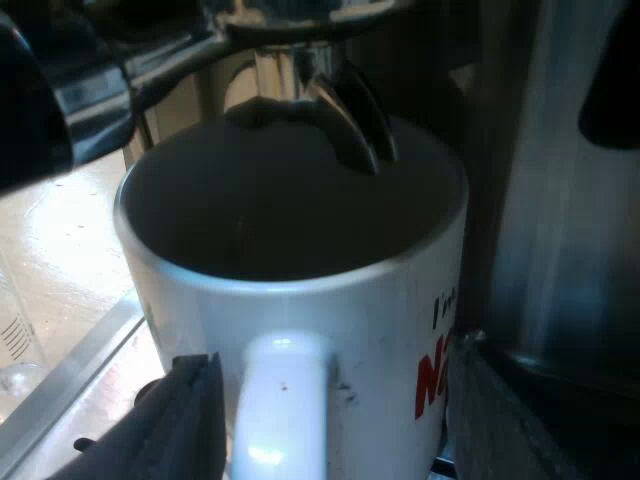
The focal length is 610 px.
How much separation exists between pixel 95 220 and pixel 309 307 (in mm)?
323

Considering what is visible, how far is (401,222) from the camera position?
5.43 inches

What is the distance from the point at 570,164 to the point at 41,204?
1.205 ft

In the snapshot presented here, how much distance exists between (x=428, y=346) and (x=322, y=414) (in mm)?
42

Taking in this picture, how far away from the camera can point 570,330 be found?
0.20 m

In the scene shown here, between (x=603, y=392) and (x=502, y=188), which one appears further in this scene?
(x=603, y=392)

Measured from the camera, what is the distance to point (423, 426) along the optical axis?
0.16m

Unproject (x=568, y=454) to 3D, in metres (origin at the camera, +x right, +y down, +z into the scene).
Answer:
(0.030, 0.026, 0.078)

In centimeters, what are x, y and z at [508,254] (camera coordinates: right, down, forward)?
(5.5, 0.1, 18.9)

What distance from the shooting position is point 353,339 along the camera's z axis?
12.6 centimetres

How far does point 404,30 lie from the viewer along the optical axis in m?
0.16

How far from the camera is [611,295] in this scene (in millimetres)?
185

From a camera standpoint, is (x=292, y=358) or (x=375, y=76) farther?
(x=375, y=76)

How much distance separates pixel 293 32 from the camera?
0.336ft

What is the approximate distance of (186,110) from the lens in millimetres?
196

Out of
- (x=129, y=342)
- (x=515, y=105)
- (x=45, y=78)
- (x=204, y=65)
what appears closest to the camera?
(x=45, y=78)

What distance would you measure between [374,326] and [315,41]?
57 mm

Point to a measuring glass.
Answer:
[12,346]

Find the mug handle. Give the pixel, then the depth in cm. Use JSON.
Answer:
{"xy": [284, 399], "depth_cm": 11.2}
